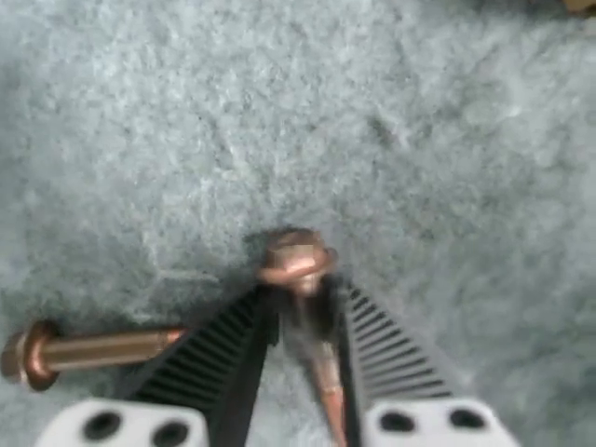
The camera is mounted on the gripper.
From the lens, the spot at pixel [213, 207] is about 0.12 m away.
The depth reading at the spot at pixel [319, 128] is 0.11 m.
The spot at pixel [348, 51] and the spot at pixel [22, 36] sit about 0.09 m from each other.
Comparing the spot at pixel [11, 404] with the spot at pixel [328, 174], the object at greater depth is the spot at pixel [11, 404].
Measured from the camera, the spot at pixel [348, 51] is 0.10 m away.
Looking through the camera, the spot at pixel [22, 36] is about 0.11 m away.
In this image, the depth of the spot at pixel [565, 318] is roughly 0.12 m.
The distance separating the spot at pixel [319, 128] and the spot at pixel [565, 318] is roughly 0.09 m.
